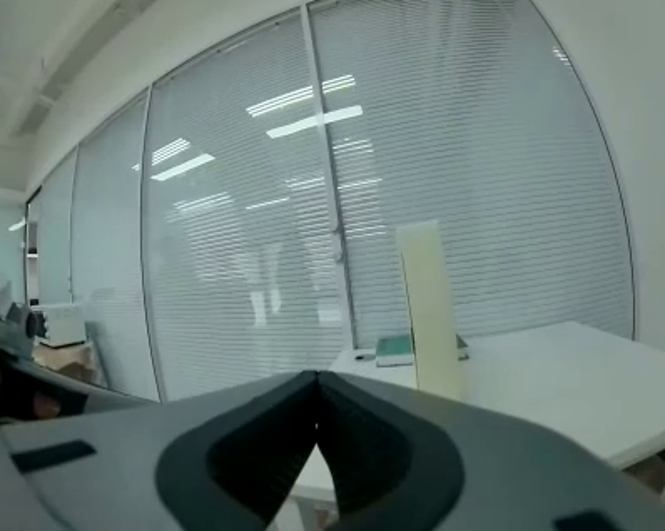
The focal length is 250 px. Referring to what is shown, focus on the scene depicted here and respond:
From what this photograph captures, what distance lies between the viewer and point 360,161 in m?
0.895

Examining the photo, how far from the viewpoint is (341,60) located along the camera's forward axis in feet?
2.980

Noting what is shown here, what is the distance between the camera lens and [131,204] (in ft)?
4.214

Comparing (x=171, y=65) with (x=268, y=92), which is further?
(x=171, y=65)

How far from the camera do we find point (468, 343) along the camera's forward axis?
746mm

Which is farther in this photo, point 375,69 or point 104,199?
point 104,199

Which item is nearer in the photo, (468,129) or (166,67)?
(468,129)

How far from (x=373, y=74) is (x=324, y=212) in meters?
0.622

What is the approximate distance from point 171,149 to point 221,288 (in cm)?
87.4

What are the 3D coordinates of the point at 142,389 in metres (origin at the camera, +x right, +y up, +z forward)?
(-1.173, -0.813, 1.287)

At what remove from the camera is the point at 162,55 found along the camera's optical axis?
1270mm

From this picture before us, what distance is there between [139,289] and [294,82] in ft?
4.607

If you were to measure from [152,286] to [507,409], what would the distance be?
1553 mm

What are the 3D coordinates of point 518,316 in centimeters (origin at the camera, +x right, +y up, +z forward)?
(62.0, -17.8, 74.8)

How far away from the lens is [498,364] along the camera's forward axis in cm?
55.2

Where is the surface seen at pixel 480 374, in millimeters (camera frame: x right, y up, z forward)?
(341, -256, 528)

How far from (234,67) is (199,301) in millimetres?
1248

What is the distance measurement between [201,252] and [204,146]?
21.76 inches

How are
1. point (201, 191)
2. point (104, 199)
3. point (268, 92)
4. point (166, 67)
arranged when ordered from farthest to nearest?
point (104, 199) > point (166, 67) > point (201, 191) > point (268, 92)

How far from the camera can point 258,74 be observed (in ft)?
3.360

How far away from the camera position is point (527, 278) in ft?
2.428

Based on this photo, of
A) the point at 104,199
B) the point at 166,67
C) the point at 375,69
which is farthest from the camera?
the point at 104,199

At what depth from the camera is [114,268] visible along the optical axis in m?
1.334
